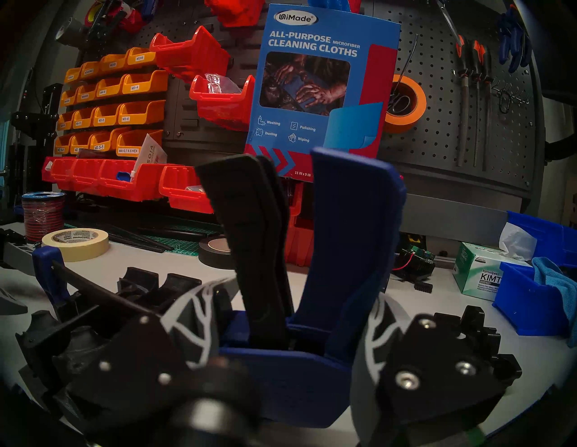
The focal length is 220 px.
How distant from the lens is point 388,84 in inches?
10.11

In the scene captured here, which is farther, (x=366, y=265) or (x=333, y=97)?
(x=333, y=97)

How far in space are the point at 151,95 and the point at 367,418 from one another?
704mm

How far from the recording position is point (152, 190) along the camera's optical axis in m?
0.418

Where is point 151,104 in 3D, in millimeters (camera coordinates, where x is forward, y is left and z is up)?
(464, 309, 273)

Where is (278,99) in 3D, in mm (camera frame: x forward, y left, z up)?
(280, 8, 162)

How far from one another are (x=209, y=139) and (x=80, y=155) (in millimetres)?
302

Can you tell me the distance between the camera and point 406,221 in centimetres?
45.0

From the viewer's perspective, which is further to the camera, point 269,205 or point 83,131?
point 83,131

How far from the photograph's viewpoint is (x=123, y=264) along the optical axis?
0.314 meters

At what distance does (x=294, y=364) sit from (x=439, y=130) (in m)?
0.542

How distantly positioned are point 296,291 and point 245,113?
30.3 centimetres

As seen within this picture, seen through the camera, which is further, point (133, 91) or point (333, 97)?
point (133, 91)

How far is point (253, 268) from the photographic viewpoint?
9.1cm

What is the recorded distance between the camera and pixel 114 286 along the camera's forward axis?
25.0 cm

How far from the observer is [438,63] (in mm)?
404

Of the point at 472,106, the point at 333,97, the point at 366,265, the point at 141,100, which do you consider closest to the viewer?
the point at 366,265

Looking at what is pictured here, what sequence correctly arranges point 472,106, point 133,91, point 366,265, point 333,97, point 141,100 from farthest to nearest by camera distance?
point 141,100, point 133,91, point 472,106, point 333,97, point 366,265

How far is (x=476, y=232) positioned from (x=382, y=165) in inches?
20.73

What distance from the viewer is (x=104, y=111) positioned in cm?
49.8

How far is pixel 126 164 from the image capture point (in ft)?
1.404

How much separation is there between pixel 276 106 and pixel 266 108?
0.048 ft

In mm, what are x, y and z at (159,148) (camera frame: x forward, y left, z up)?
(468, 282, 164)
